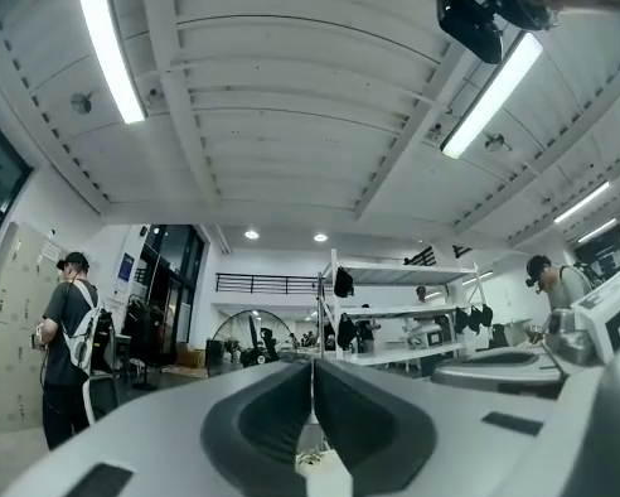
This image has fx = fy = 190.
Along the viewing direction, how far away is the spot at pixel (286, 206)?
Approx. 2.51 m.

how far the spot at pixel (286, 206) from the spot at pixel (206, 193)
Approx. 1.01 m.

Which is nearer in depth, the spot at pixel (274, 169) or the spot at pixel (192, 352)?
The spot at pixel (274, 169).

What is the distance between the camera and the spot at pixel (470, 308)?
Approx. 1.72 m.

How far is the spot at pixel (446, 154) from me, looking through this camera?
Approx. 1.38 m.

